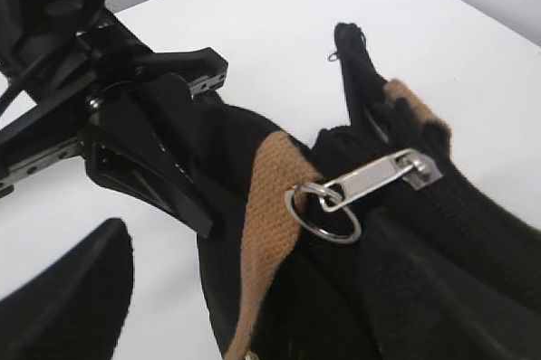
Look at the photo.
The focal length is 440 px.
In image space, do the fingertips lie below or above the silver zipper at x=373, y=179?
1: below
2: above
1: below

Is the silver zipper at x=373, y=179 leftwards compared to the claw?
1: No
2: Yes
1: No

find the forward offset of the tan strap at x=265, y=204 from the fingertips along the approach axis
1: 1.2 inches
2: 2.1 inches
1: 1.2 inches

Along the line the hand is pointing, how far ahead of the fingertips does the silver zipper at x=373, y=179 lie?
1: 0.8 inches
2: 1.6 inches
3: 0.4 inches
3: 0.4 inches

